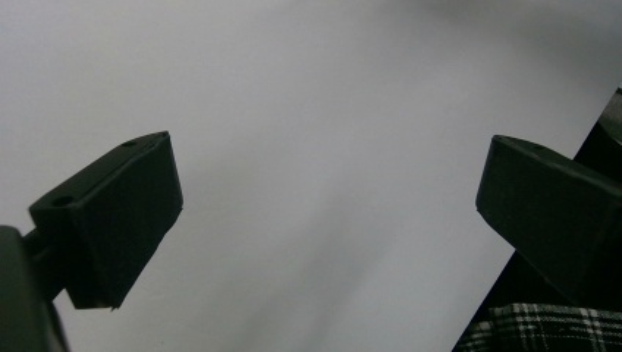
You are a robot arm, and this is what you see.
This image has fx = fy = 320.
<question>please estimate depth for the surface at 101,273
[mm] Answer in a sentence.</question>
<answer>The surface at 101,273 is at a depth of 62 mm.</answer>
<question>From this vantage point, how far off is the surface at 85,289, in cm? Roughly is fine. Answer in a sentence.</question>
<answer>The surface at 85,289 lies at roughly 6 cm from the camera.</answer>
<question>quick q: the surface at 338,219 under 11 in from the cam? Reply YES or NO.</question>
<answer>YES</answer>
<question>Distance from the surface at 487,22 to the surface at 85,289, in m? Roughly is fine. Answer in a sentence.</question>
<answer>From the surface at 85,289 to the surface at 487,22 it is 0.39 m.</answer>
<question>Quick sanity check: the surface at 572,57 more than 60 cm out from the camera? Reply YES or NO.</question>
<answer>NO</answer>
